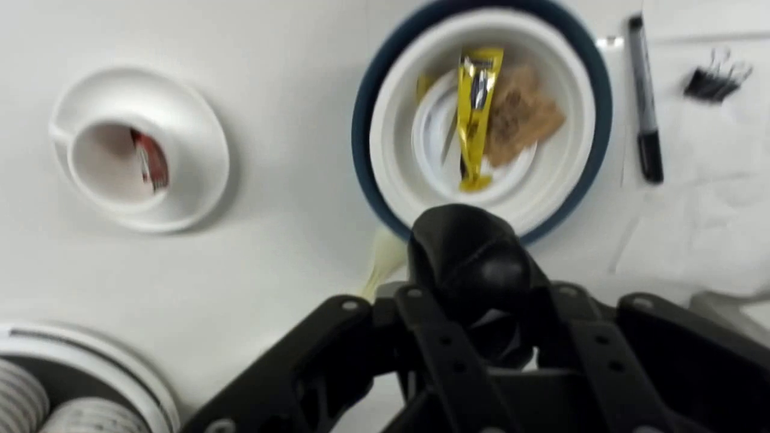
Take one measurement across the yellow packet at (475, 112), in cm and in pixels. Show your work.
Real size ≈ 9.9 cm
Endpoints: (467, 191), (482, 48)
Size in the image = √((482 − 467)² + (191 − 48)²) = 144 px
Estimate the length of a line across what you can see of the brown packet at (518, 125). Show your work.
Real size ≈ 4.8 cm
Endpoints: (495, 89), (531, 146)
Size in the image = √((531 − 495)² + (146 − 89)²) = 67 px
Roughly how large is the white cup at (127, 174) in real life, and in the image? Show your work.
Real size ≈ 6.4 cm
Endpoints: (107, 115), (140, 212)
Size in the image = √((140 − 107)² + (212 − 115)²) = 102 px
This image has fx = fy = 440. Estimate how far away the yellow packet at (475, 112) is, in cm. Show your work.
Distance = focal length × real size / size in the image = 440 × 9.9 / 144 = 30.2 cm
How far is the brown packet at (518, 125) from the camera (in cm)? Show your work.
Distance = focal length × real size / size in the image = 440 × 4.8 / 67 = 31.5 cm
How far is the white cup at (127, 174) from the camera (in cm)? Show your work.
Distance = focal length × real size / size in the image = 440 × 6.4 / 102 = 27.6 cm
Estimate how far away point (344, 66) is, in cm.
32.0
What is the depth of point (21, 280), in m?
0.355
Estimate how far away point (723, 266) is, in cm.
42.6
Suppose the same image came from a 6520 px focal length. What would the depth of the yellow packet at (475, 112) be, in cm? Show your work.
Distance = focal length × real size / size in the image = 6520 × 9.9 / 144 = 448.2 cm
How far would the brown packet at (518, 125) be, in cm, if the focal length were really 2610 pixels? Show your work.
Distance = focal length × real size / size in the image = 2610 × 4.8 / 67 = 187.0 cm
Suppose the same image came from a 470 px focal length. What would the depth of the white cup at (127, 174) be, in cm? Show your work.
Distance = focal length × real size / size in the image = 470 × 6.4 / 102 = 29.5 cm
